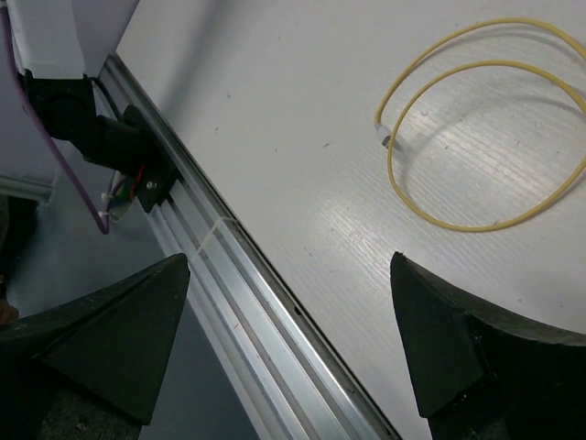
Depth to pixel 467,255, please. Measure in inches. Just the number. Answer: 8.7
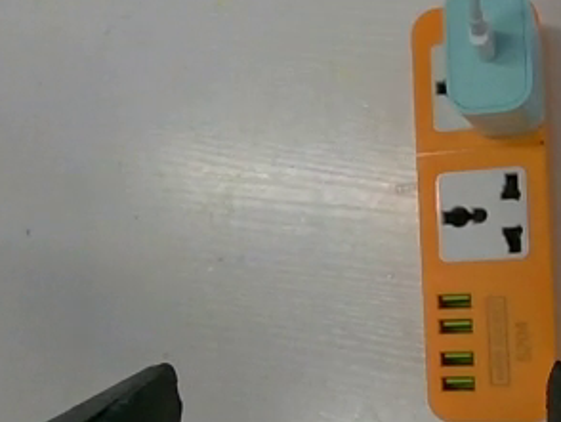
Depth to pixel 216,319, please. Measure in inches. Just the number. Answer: 13.9
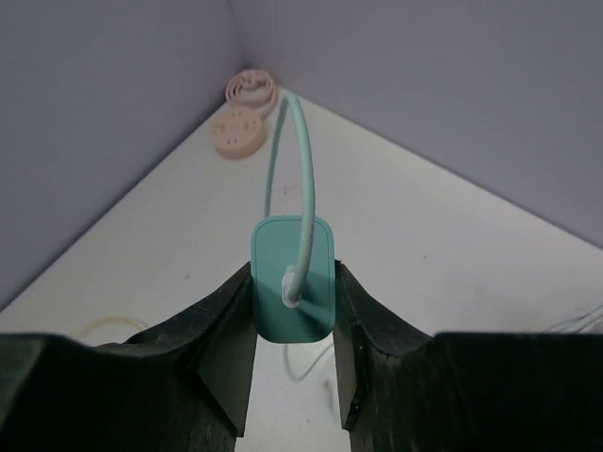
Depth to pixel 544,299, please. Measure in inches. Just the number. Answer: 18.7
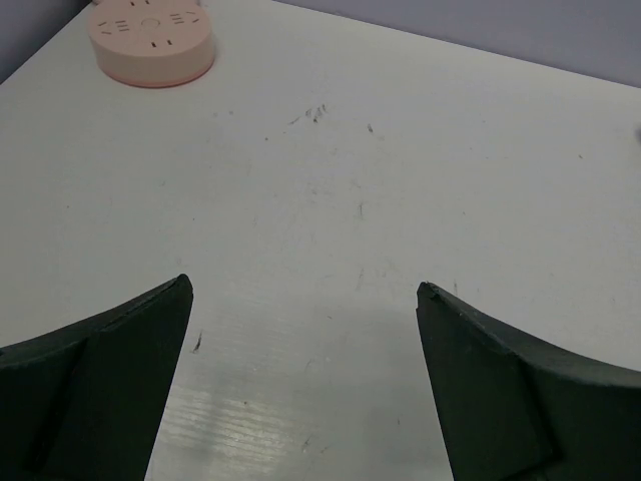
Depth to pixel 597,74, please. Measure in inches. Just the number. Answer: 17.1
